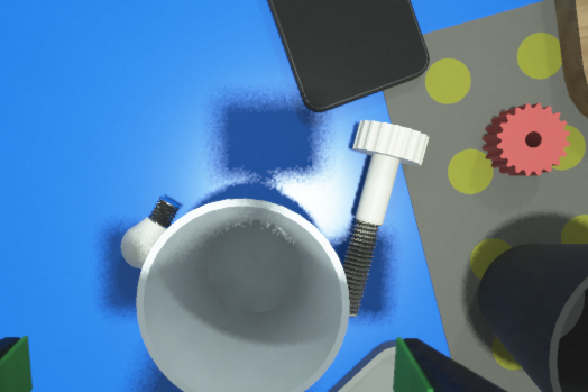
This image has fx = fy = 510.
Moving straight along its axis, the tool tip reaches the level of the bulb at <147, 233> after 15 cm.
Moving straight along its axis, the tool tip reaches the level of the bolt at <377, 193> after 14 cm.
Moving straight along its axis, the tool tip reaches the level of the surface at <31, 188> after 18 cm.
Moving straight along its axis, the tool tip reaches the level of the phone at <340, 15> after 18 cm.
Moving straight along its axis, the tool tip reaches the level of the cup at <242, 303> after 16 cm.
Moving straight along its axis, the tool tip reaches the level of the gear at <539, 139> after 15 cm.
